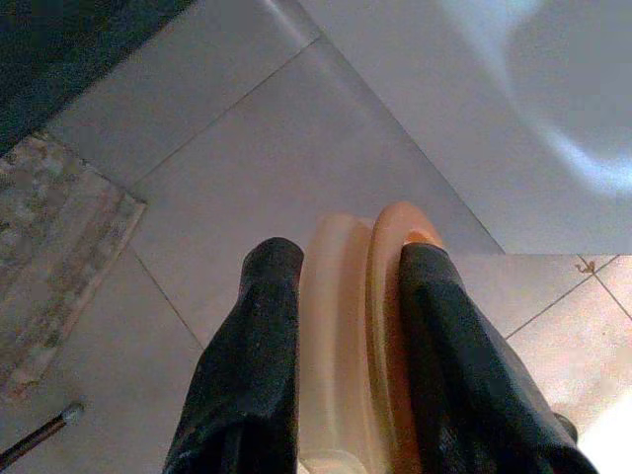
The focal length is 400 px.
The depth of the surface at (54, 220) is 0.724 metres.
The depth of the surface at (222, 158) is 0.705 metres.
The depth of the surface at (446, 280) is 0.079 metres.
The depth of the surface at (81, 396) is 0.718 metres.
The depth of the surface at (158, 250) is 0.714 metres.
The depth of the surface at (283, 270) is 0.084 metres.
